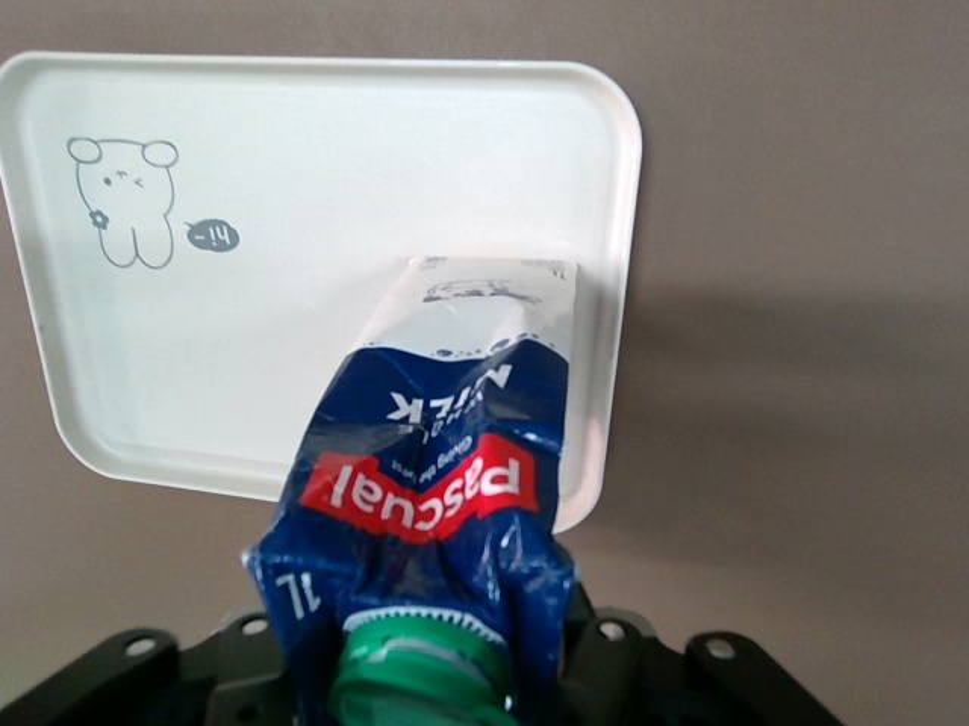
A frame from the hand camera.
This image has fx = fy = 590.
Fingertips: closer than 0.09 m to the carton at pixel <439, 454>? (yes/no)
Yes.

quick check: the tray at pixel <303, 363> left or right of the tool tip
Left.

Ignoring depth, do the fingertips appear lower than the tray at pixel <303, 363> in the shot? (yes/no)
Yes.

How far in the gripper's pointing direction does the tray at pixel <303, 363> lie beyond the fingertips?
15.2 cm.

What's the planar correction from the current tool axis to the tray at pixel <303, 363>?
8.5 cm left; 4.3 cm up.

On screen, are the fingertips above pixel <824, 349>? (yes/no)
No.

